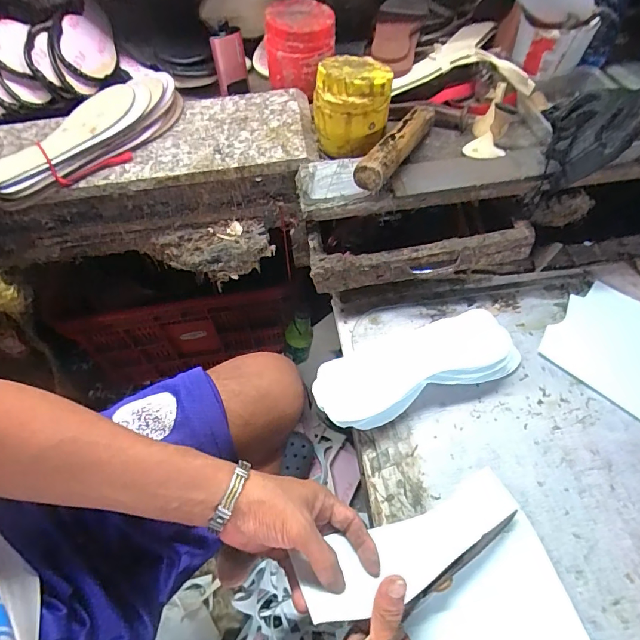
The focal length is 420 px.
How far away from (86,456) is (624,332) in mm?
650

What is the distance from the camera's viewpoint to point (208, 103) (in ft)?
1.930

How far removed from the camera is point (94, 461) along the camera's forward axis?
342mm

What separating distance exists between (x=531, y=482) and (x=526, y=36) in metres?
0.575

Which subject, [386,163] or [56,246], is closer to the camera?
[386,163]

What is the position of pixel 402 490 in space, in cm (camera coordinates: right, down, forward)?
(9.3, 19.1, 47.1)

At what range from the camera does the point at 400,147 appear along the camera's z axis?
49.7 centimetres

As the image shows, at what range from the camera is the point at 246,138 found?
549 mm

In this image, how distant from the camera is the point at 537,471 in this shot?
1.572 ft

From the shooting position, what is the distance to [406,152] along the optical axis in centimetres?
50.6

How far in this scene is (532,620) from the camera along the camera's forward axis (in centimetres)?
40.4

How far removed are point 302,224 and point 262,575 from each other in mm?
658

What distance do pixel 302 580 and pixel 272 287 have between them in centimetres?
55.5

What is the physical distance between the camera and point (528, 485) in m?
0.470

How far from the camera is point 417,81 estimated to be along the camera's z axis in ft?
2.006

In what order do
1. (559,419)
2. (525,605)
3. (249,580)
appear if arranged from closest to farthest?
1. (525,605)
2. (559,419)
3. (249,580)

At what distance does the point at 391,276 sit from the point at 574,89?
363mm

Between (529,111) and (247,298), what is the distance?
1.860 feet

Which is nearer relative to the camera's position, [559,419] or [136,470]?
[136,470]

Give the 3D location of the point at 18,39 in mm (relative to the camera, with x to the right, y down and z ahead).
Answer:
(-408, -380, 568)

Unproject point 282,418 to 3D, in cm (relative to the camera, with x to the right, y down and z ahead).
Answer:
(-4.4, 11.6, 49.3)

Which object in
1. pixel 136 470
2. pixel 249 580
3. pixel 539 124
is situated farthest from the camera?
pixel 249 580
